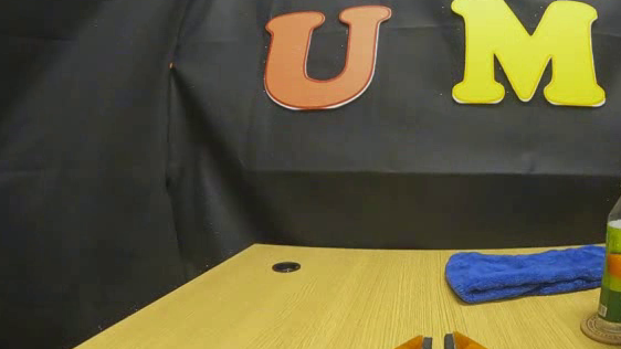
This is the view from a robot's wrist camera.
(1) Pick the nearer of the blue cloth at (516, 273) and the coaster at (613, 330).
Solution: The coaster is the nearer one.
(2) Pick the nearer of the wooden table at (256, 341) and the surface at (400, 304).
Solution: The wooden table at (256, 341) is the nearer one.
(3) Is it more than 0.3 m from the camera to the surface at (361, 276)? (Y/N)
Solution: Y.
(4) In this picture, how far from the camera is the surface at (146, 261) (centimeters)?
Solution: Looks like 79.0 cm.
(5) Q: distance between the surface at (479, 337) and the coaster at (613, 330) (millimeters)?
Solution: I'd say 157 mm.
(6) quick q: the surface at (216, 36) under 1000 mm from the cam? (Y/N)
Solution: Y.
